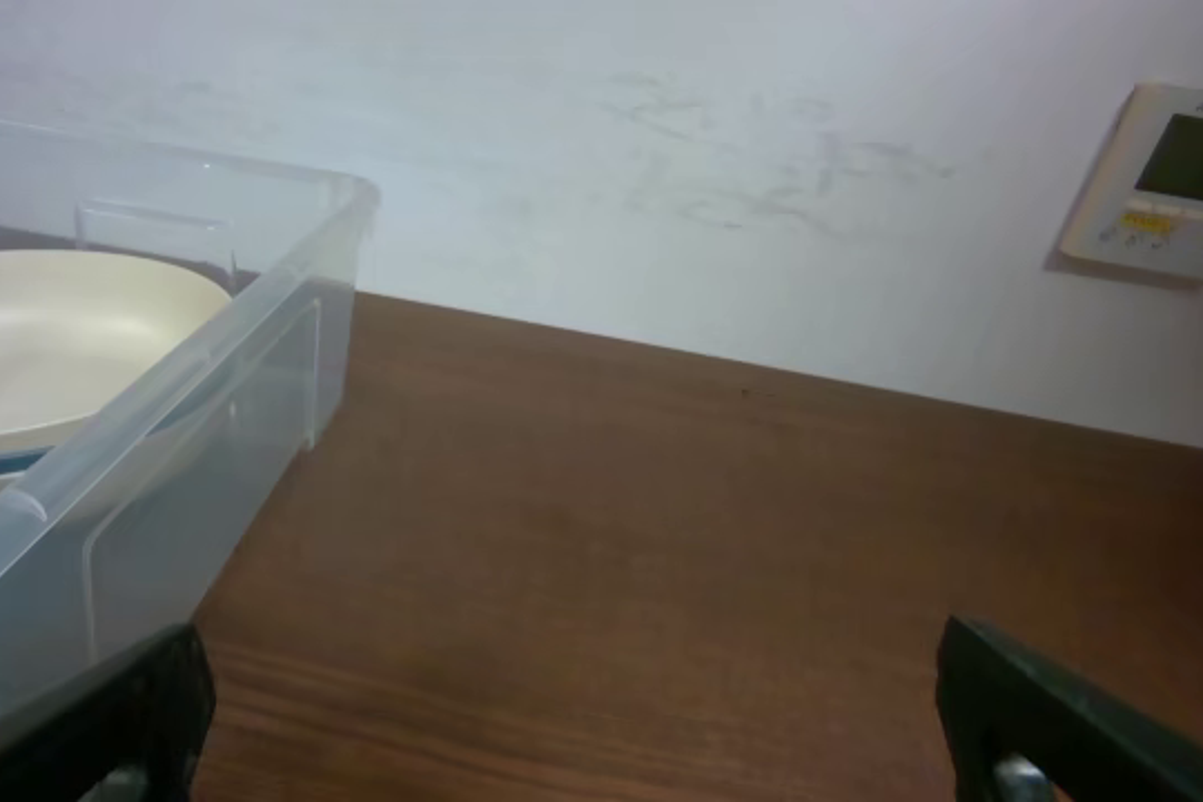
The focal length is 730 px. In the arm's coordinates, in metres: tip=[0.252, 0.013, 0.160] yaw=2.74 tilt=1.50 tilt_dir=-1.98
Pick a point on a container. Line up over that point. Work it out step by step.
Container: at (81, 566)
Spot straight below the gripper: below the image
Gap right in the image ≈ -0.123 m
Gap up in the image ≈ 0.086 m
Image right, in the arm's axes = (cos(yaw), sin(yaw)) = (cos(2.74), sin(2.74)) = (-0.920, 0.391)
Image up, in the arm's axes = (-sin(yaw), cos(yaw)) = (-0.391, -0.920)
Move = gap right * image right + gap up * image up = -0.123 * (-0.920, 0.391) + 0.086 * (-0.391, -0.920) = (0.080, -0.127) m
Target = tip + move = (0.252, 0.013) + (0.080, -0.127) = (0.332, -0.114) m
Distance to move = sqrt(0.080^2 + (-0.127)^2) = 0.150 m
Already lined up (within 0.02 m)? 0.150 >= 0.02, so no
